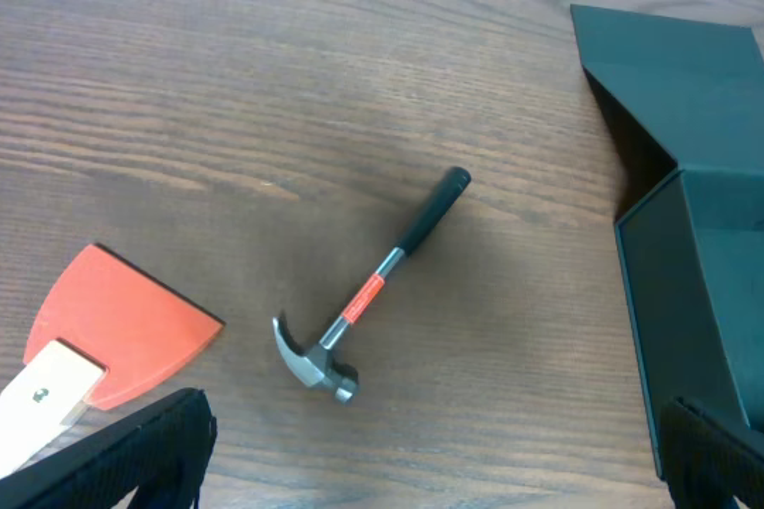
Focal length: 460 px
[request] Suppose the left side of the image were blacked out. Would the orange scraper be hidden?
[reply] yes
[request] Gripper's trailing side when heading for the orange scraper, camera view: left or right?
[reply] right
